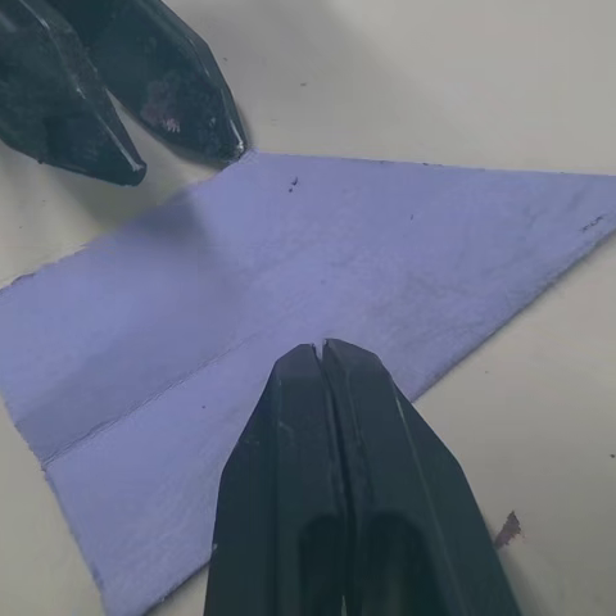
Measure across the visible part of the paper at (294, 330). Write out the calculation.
Actual size: about 13.0 cm
Endpoints: (43, 466), (584, 174)
Apparent size = sqrt((584 - 43)^2 + (466 - 174)^2) = 615 px
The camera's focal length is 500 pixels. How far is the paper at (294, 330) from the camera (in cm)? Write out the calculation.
Distance from the camera = focal length * actual size / apparent size = 500 * 13.0 / 615 = 10.6 cm
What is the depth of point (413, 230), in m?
0.110
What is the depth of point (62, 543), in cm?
9.4
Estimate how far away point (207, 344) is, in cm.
10.8
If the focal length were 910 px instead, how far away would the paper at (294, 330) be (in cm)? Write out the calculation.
Distance from the camera = focal length * actual size / apparent size = 910 * 13.0 / 615 = 19.2 cm
